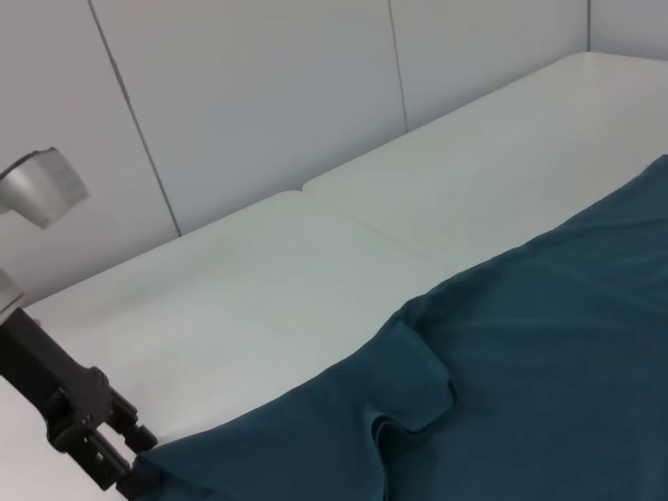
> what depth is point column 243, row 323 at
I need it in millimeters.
643
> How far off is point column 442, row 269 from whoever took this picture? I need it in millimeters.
653
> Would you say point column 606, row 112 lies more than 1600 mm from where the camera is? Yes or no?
no
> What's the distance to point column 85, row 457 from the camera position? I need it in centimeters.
42.2
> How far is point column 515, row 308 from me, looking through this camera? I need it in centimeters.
56.7
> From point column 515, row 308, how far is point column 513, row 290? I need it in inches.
1.0
